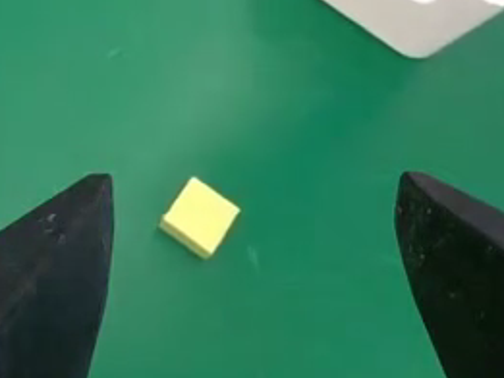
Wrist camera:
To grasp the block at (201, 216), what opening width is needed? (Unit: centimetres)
Somewhere near 3.2 cm.
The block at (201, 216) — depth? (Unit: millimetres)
Looks like 325 mm.
